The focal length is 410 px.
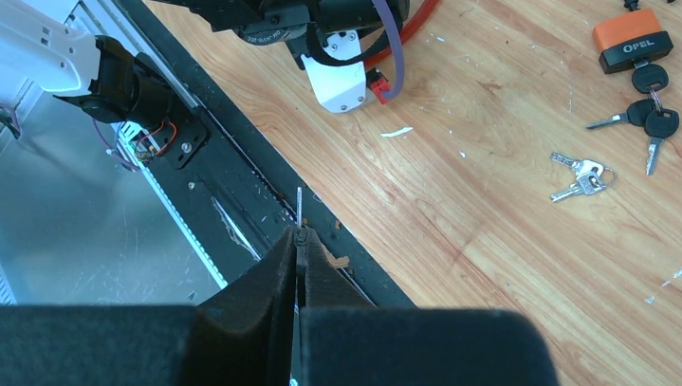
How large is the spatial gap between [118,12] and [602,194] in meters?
0.71

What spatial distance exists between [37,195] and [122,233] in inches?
8.78

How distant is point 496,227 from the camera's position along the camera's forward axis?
388 millimetres

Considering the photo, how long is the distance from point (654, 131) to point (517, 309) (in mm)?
186

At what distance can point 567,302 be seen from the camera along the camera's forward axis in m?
0.36

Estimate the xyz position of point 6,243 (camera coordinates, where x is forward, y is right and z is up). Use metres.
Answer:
(0.671, -0.582, -0.088)

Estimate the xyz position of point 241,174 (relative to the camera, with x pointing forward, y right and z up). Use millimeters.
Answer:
(504, -125, 24)

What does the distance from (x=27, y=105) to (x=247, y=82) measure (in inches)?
18.83

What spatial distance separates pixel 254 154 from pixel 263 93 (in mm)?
77

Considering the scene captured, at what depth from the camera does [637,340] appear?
341 mm

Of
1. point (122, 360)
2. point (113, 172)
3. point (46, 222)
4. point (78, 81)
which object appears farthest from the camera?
point (46, 222)

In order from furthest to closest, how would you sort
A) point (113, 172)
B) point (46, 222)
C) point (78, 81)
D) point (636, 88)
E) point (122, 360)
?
point (46, 222) → point (113, 172) → point (78, 81) → point (636, 88) → point (122, 360)

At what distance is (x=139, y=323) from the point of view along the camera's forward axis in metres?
0.03

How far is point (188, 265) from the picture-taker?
51.5 centimetres

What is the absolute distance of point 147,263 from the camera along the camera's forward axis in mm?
542

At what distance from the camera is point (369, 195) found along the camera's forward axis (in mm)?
438

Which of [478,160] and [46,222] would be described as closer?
[478,160]

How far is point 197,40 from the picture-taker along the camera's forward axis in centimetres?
55.7

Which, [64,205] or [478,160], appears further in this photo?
[64,205]

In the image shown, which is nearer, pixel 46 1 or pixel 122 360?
pixel 122 360

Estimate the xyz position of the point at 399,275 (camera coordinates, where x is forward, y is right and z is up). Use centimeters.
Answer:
(41.6, 5.9, -8.3)

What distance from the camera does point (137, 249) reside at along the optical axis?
1.811ft

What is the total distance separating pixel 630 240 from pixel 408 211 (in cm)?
18.6
